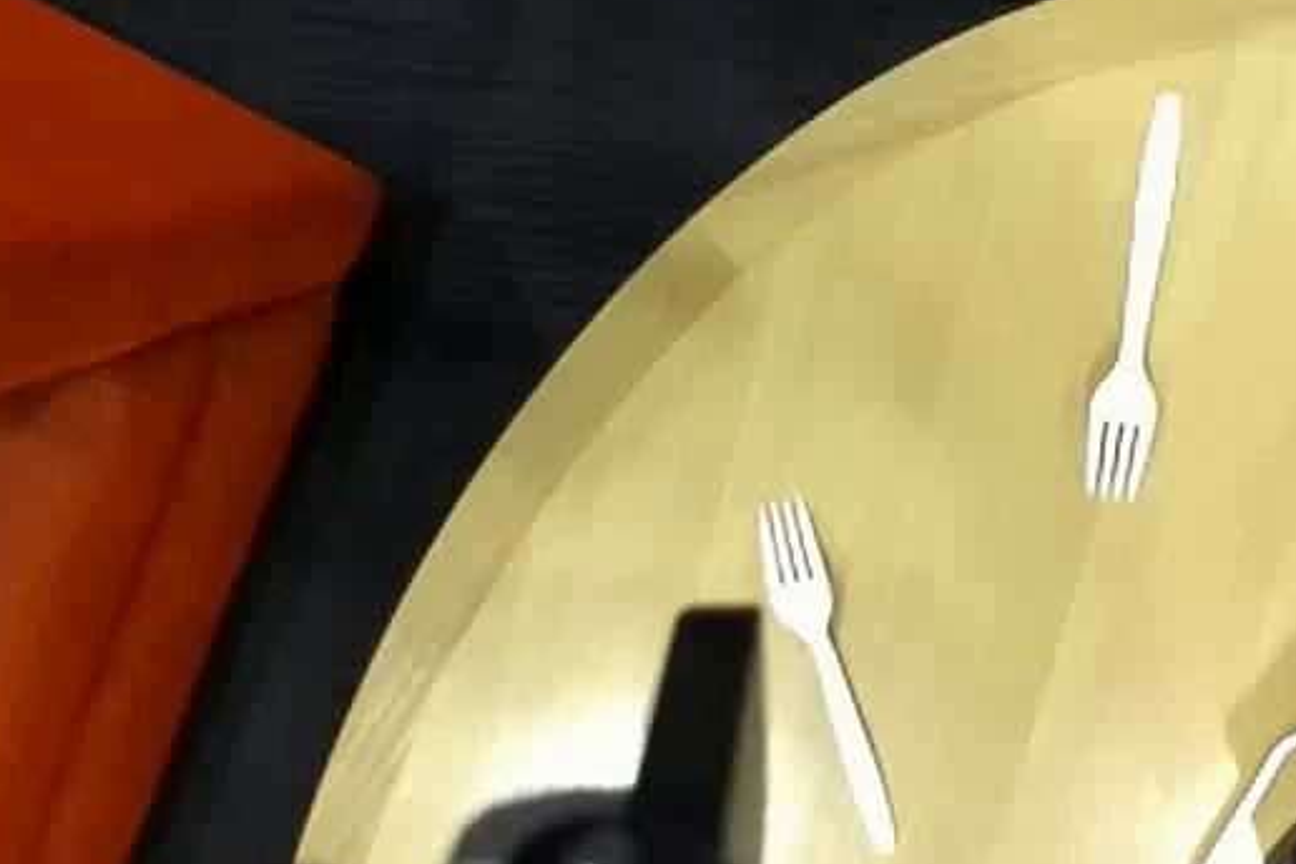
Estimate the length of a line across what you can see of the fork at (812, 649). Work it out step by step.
True size ≈ 15.4 cm
Endpoints: (772, 500), (864, 839)
Size in pixels = √((864 − 772)² + (839 − 500)²) = 351 px
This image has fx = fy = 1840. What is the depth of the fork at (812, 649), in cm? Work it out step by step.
Distance from the camera = focal length × true size ÷ size in pixels = 1840 × 15.4 ÷ 351 = 80.7 cm
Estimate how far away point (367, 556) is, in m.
1.332
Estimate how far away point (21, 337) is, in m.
0.769
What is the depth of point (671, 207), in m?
1.255
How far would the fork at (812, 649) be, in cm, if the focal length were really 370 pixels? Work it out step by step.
Distance from the camera = focal length × true size ÷ size in pixels = 370 × 15.4 ÷ 351 = 16.2 cm
